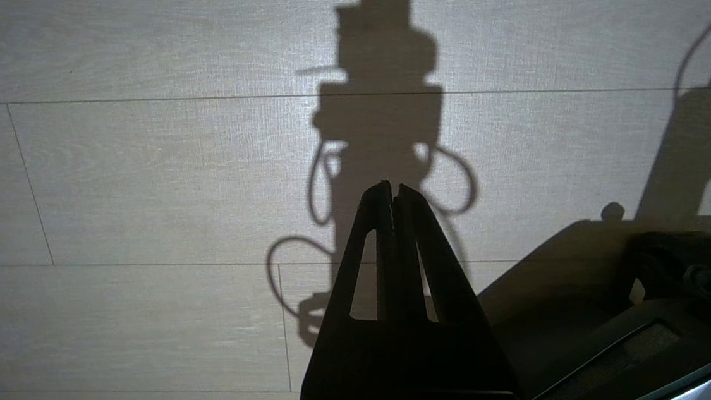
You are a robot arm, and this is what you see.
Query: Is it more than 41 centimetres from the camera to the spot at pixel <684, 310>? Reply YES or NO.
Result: NO
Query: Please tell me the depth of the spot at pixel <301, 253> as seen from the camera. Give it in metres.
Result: 0.496 metres
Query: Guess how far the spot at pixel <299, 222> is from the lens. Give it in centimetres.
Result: 48.4 centimetres
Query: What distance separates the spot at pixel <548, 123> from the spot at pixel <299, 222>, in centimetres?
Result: 29.6 centimetres
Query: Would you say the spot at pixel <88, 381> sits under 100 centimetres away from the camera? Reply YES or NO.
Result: YES
